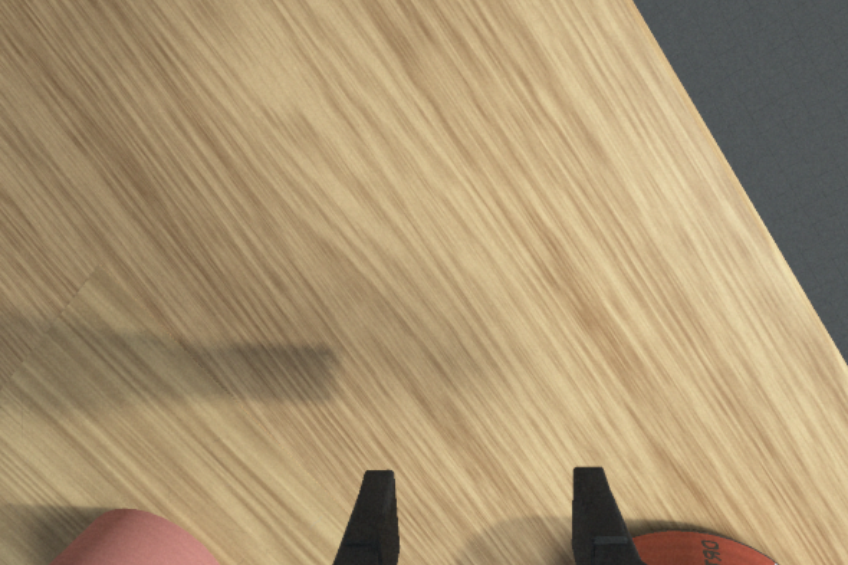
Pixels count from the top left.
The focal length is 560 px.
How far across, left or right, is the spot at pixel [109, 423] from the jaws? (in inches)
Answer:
7.3 in left.
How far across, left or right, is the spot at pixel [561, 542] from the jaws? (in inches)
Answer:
1.4 in right.
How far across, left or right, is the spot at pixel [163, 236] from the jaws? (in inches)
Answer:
5.2 in left.
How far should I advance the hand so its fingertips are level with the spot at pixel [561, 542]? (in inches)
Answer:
About 2.7 in.
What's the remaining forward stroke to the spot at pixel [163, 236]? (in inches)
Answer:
About 3.7 in.
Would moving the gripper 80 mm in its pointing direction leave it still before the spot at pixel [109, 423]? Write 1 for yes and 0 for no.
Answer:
1
